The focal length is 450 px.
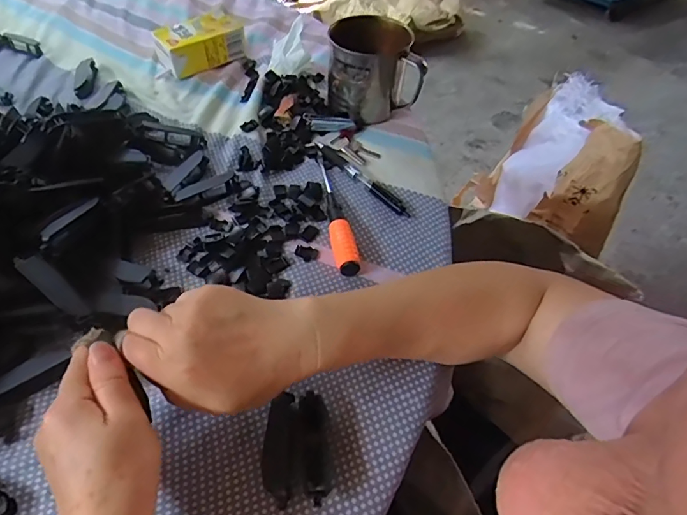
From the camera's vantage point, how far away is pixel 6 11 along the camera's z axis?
0.69m

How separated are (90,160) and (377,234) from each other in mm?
281

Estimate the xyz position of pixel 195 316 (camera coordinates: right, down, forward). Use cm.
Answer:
(-8.7, 3.5, 26.1)

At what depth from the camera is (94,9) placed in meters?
0.70

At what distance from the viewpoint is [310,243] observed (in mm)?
429

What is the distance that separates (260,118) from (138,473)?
1.364ft

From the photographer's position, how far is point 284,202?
17.89 inches

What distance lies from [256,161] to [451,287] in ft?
0.87

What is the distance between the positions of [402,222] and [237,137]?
213 millimetres

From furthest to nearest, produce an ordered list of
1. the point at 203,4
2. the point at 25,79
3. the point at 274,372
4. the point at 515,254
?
the point at 515,254 > the point at 203,4 > the point at 25,79 > the point at 274,372

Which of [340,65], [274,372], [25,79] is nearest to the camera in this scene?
[274,372]

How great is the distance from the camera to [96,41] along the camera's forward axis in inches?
25.13

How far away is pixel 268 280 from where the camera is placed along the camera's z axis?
15.48 inches

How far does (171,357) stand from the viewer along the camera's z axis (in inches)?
10.03

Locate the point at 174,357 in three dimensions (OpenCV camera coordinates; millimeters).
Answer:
(-98, 58, 254)

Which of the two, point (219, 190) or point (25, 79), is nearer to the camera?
point (219, 190)

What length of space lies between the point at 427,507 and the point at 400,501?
0.04 metres

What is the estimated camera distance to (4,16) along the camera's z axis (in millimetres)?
679

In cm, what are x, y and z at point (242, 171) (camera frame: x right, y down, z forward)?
(-10.8, -9.2, 47.7)

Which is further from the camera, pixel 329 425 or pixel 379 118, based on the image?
pixel 379 118

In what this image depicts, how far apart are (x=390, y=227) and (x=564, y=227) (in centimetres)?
63.5

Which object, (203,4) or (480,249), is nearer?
(203,4)

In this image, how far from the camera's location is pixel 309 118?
527 millimetres
